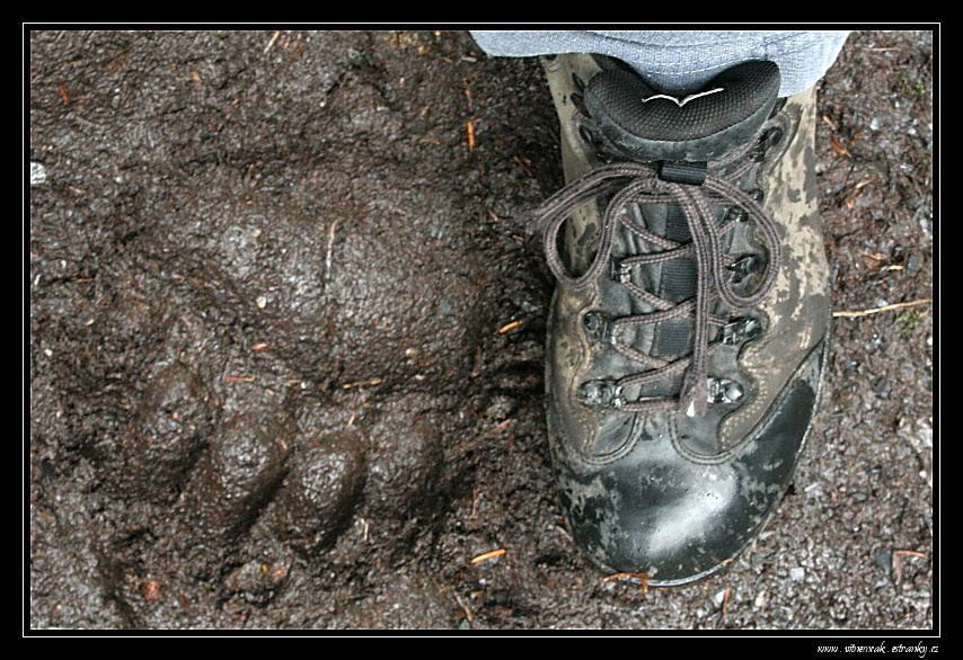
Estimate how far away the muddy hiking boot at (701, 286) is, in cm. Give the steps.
Edges: (618, 62), (648, 580)
Actual size ~ 19.4 cm
Apparent size = sqrt((648 - 618)**2 + (580 - 62)**2) = 519 px
Focal length ~ 2150 px
Distance = focal length * actual size / apparent size = 2150 * 19.4 / 519 = 80.4 cm
